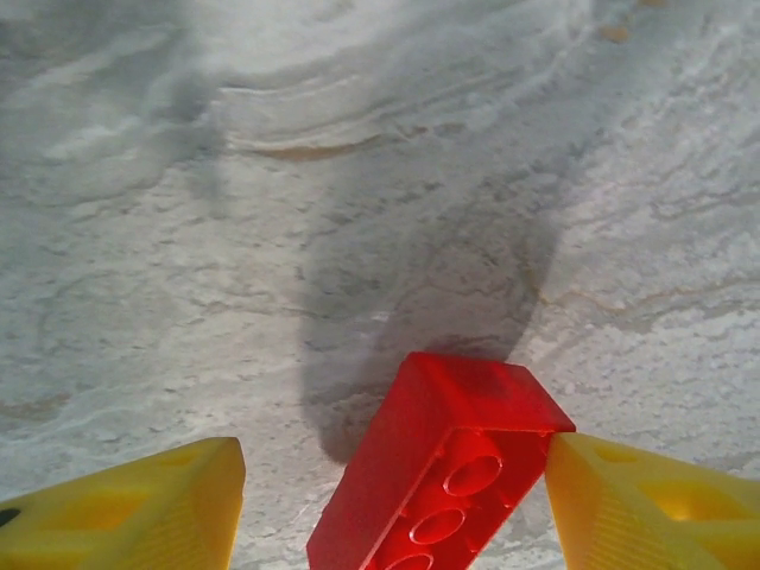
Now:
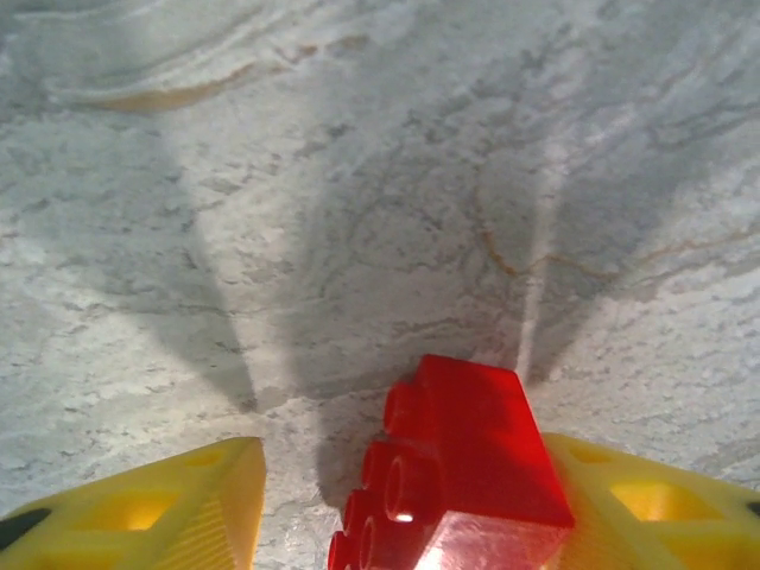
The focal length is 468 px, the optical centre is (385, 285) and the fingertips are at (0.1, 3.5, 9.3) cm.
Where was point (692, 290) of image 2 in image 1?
[679, 327]
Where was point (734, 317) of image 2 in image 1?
[710, 351]
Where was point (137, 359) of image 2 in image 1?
[237, 350]
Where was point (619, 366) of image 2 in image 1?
[619, 385]
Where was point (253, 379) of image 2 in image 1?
[328, 374]
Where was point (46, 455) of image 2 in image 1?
[138, 430]
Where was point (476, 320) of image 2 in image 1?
[513, 338]
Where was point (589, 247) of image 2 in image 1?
[604, 287]
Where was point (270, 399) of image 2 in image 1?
[338, 393]
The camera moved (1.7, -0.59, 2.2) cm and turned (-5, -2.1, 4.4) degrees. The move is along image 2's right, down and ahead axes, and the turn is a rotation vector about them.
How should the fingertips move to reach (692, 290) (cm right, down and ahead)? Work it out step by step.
Same point in image 1: (679, 327)
Lens distortion: small
With the camera's turn undone = (679, 327) rotated by (5, 2.1, -4.4) degrees = (704, 263)
Disparity in y = 263 − 290 = -27 px
Pixels from centre = 263 − 285 = -22 px
Depth = (focal length × move down − pixels from centre × move ahead) / disparity = (468 × (-0.59) − (-22) × 2.2) / (-27) = (-276.12 − (-48.4)) / (-27) = -227.72 / (-27) = 8.4 cm
Right of the camera = (x − centre x) × depth / focal length = (692 − 385) × 8.4 / 468 = 5.5 cm
Down from the camera = (y − centre y) × depth / focal length = (290 − 285) × 8.4 / 468 = 0.1 cm
From the fingertips = (right, down, depth) − fingertips = (5.5, 0.1, 8.4) − (0.1, 3.5, 9.3) = (5.4, -3.4, -0.9) cm
Between the fingers? no
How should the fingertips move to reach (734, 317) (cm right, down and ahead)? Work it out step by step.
Same point in image 1: (710, 351)
Lens distortion: small
With the camera's turn undone = (710, 351) rotated by (5, 2.1, -4.4) degrees = (737, 285)
Disparity in y = 285 − 317 = -32 px
Pixels from centre = 285 − 285 = 0 px
Depth = (focal length × move down − pixels from centre × move ahead) / disparity = (468 × (-0.59) − 0 × 2.2) / (-32) = (-276.12 − 0) / (-32) = -276.12 / (-32) = 8.6 cm
Right of the camera = (x − centre x) × depth / focal length = (734 − 385) × 8.6 / 468 = 6.4 cm
Down from the camera = (y − centre y) × depth / focal length = (317 − 285) × 8.6 / 468 = 0.6 cm
From the fingertips = (right, down, depth) − fingertips = (6.4, 0.6, 8.6) − (0.1, 3.5, 9.3) = (6.3, -2.9, -0.7) cm
Between the fingers? no
